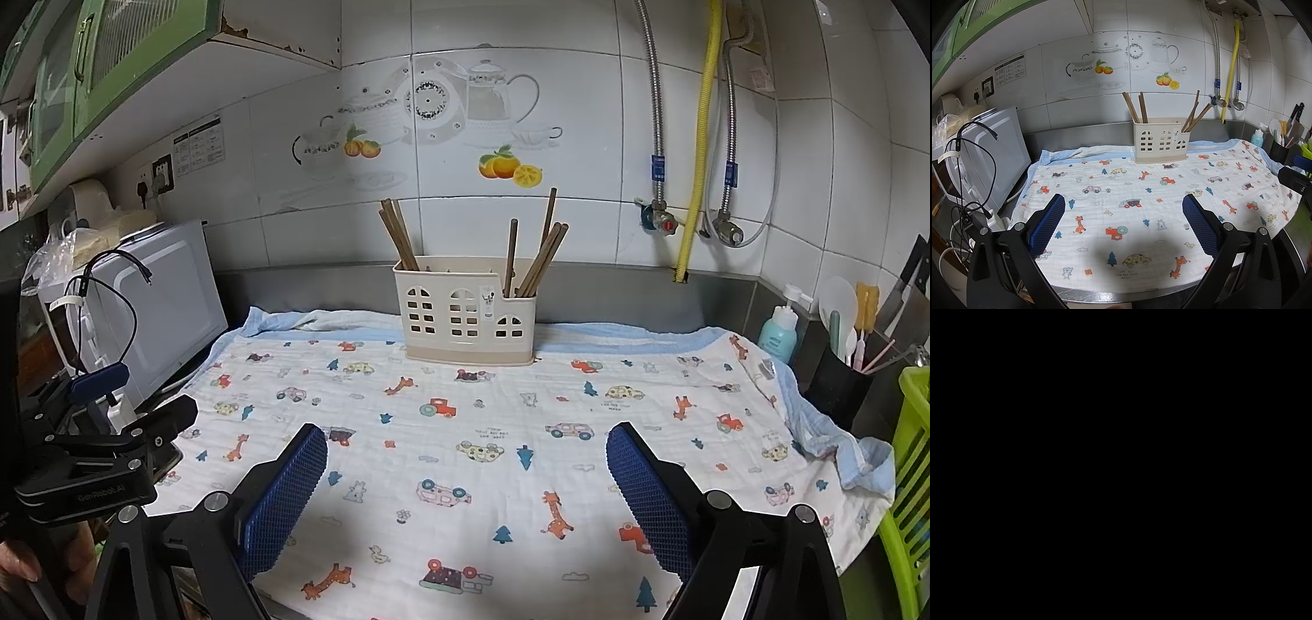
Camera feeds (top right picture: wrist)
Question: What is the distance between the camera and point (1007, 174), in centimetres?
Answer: Approximately 35.4cm.

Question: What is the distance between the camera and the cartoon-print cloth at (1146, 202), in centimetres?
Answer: Approximately 34.6cm.

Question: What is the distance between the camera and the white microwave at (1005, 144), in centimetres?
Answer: Approximately 35.0cm.

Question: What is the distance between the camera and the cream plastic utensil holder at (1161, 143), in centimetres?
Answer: Approximately 46.4cm.

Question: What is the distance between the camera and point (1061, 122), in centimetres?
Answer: Approximately 53.8cm.

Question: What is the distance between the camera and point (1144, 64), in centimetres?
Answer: Approximately 46.5cm.

